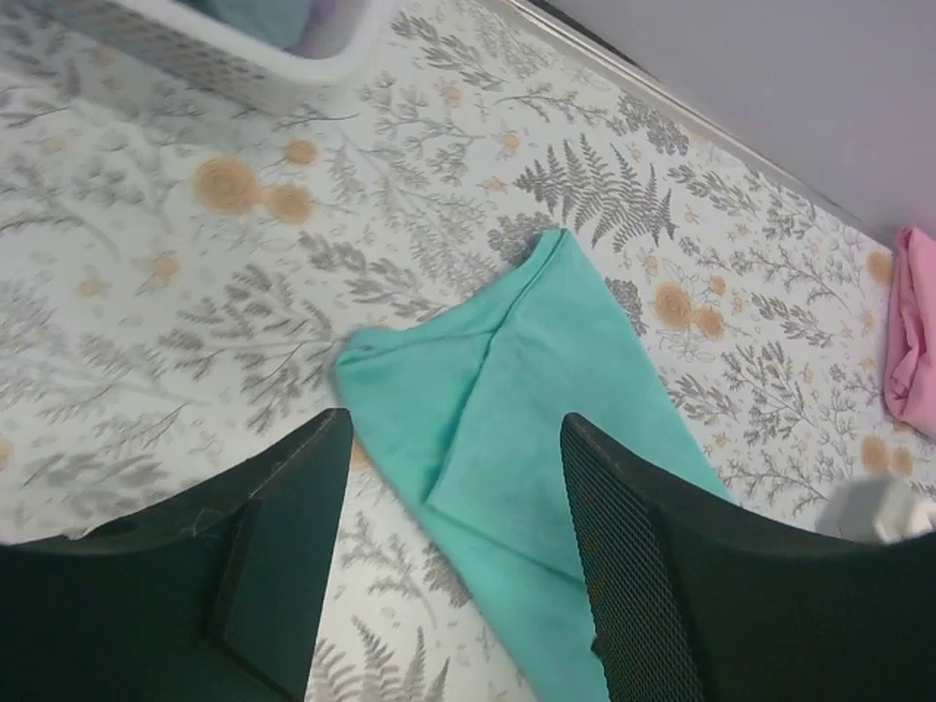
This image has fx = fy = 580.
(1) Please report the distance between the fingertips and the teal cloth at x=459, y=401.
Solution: 24.7 centimetres.
